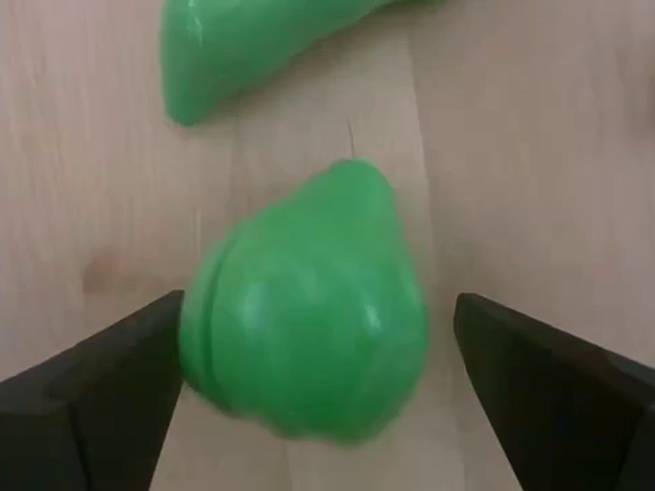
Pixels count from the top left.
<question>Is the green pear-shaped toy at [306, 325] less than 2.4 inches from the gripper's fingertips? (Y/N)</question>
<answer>Y</answer>
